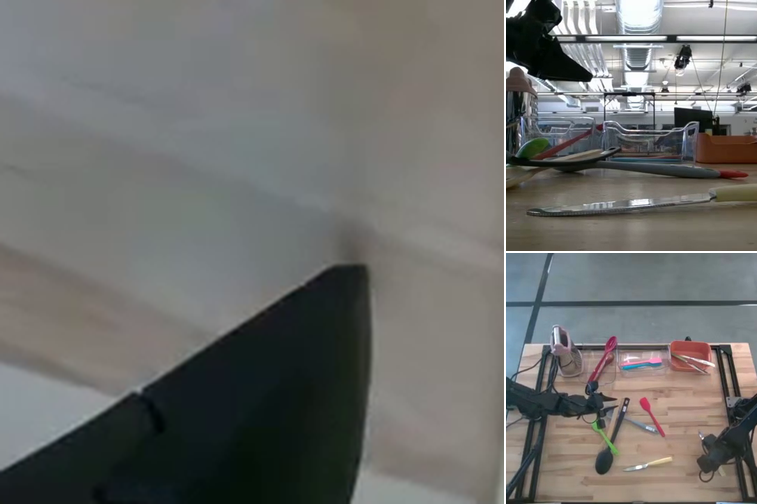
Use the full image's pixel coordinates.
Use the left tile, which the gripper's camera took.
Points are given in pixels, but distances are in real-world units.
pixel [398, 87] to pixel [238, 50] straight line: 1.4 cm
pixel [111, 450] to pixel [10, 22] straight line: 4.0 cm
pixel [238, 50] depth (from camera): 8.8 cm
